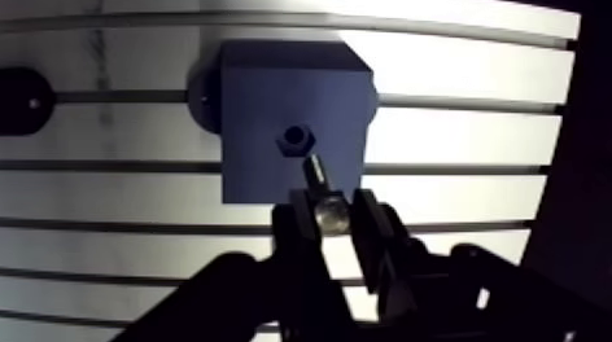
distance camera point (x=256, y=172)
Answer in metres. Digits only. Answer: 0.256
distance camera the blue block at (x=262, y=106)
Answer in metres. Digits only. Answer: 0.240
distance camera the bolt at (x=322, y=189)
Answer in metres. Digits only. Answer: 0.187
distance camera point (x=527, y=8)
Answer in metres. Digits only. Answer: 0.304
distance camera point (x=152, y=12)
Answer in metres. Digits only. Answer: 0.280
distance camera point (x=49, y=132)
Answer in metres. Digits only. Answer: 0.302
